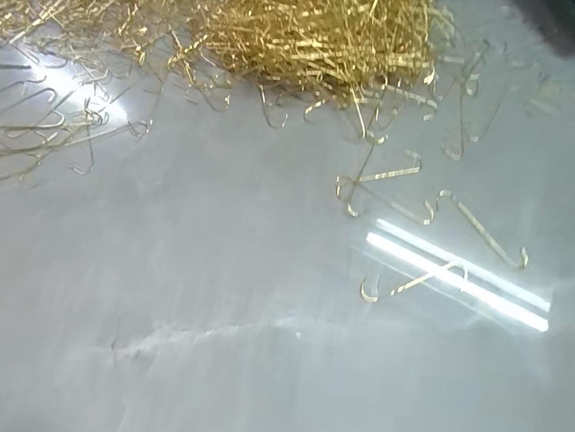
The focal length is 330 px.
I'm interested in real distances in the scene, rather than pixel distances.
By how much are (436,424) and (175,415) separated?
0.127 metres

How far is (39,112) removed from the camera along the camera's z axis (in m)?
0.223

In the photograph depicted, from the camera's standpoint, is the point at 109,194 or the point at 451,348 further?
the point at 109,194

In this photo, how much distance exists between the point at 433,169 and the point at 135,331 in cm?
20.2

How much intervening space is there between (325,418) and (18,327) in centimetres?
16.1

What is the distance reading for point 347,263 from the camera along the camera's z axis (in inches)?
7.37

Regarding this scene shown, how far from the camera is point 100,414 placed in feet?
0.510

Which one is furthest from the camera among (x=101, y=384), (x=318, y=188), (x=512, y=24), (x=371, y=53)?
(x=512, y=24)

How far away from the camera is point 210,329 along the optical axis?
0.563 feet

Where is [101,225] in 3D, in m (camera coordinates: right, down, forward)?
(-0.111, 0.006, 0.194)

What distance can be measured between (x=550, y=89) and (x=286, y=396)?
0.292 metres

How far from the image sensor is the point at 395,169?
21.6 centimetres

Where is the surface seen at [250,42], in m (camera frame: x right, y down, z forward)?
(-0.026, -0.120, 0.227)

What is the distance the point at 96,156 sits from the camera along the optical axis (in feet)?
0.700

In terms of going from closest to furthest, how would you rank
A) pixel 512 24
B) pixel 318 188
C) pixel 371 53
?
pixel 318 188 → pixel 371 53 → pixel 512 24

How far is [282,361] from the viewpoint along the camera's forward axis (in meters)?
0.169

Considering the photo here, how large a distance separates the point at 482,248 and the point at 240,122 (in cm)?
17.3

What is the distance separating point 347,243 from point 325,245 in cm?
1.3

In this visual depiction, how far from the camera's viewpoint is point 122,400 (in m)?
0.159

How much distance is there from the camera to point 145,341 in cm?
16.7

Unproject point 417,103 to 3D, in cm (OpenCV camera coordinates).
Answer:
(9.4, -8.2, 23.7)

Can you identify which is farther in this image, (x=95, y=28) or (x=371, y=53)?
(x=95, y=28)

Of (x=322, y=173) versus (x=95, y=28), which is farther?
(x=95, y=28)
